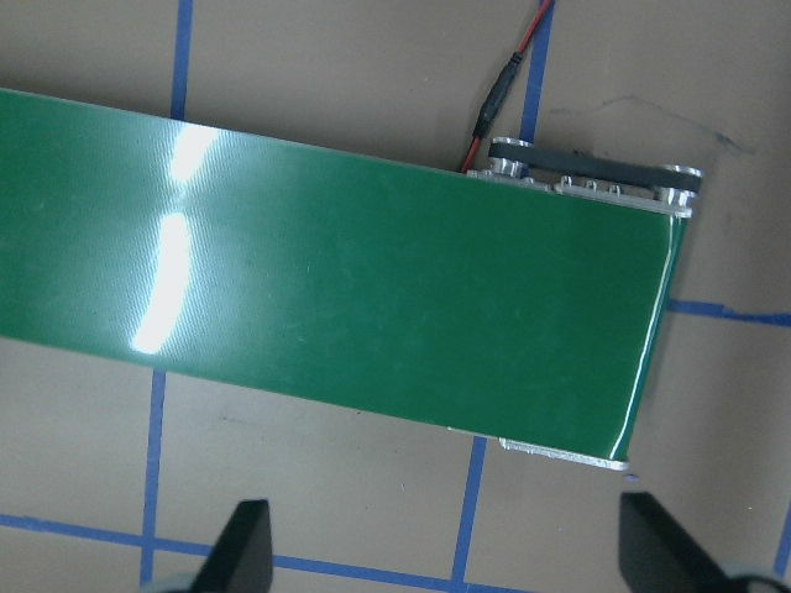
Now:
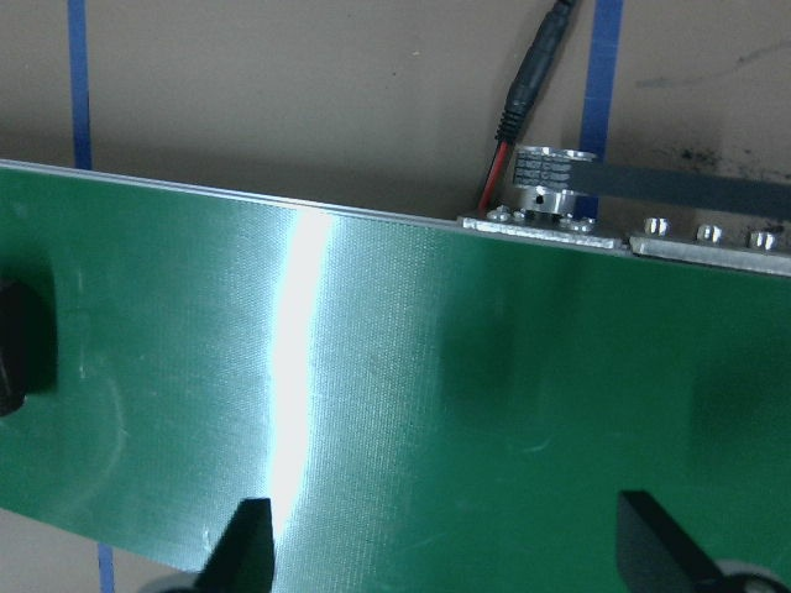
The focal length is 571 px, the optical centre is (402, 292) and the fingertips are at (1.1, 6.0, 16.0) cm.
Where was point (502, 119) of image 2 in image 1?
[477, 122]
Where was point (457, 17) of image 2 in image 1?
[452, 61]
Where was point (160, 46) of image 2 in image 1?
[247, 52]
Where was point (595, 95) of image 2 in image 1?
[528, 114]
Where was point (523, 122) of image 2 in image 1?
[488, 126]
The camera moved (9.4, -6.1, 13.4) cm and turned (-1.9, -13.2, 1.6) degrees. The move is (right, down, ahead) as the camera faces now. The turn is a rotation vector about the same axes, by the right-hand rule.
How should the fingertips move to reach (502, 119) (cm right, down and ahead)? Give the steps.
In image 1: (477, 122)
Lens distortion: small
With the camera's turn undone = (477, 122) rotated by (1.9, 13.2, -1.6) degrees = (614, 86)
Shift in x = 614 - 502 = 112 px
Pixels from centre = 614 - 402 = 212 px
Depth = (focal length * move right - pixels from centre * move ahead) / shift = (571 * 9.4 - 212 * 13.4) / 112 = (5367.4 - 2840.8) / 112 = 2526.6 / 112 = 22.6 cm
Right of the camera = (x - centre x) * depth / focal length = (502 - 402) * 22.6 / 571 = 4.0 cm
Down from the camera = (y - centre y) * depth / focal length = (119 - 292) * 22.6 / 571 = -6.8 cm
Offset = (right, down, depth) - fingertips = (4.0, -6.8, 22.6) - (1.1, 6.0, 16.0) = (2.9, -12.8, 6.6) cm
If I closed now, would that point be between the fingertips? no
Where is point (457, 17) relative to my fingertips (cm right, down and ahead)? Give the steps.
In image 1: (452, 61)
Lens distortion: small
With the camera's turn undone = (452, 61) rotated by (1.9, 13.2, -1.6) degrees = (584, 24)
Shift in x = 584 - 457 = 127 px
Pixels from centre = 584 - 402 = 182 px
Depth = (focal length * move right - pixels from centre * move ahead) / shift = (571 * 9.4 - 182 * 13.4) / 127 = (5367.4 - 2438.8) / 127 = 2928.6 / 127 = 23.1 cm
Right of the camera = (x - centre x) * depth / focal length = (457 - 402) * 23.1 / 571 = 2.2 cm
Down from the camera = (y - centre y) * depth / focal length = (17 - 292) * 23.1 / 571 = -11.1 cm
Offset = (right, down, depth) - fingertips = (2.2, -11.1, 23.1) - (1.1, 6.0, 16.0) = (1.1, -17.1, 7.1) cm
If I closed now, would that point be between the fingertips? no
